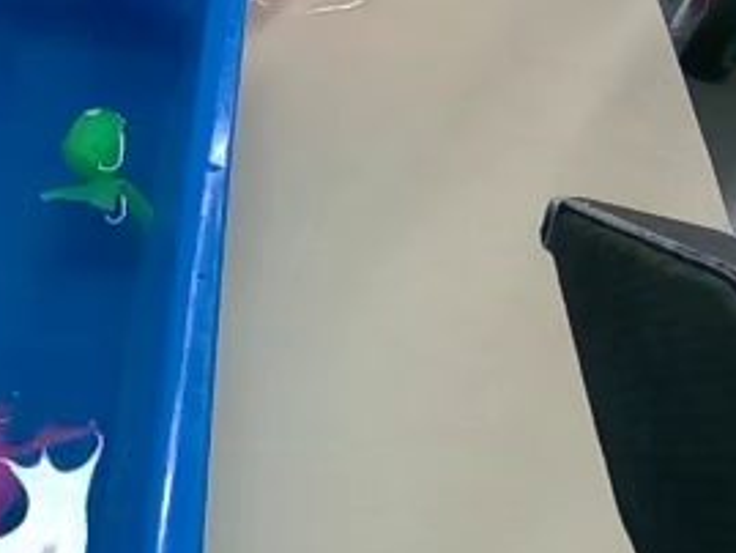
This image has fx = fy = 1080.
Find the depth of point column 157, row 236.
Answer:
about 26.2 cm
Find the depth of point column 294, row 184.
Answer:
about 32.8 cm
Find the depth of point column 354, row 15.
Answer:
about 39.6 cm
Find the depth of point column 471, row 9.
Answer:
about 41.9 cm
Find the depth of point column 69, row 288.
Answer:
about 27.1 cm
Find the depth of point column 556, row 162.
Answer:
about 37.5 cm
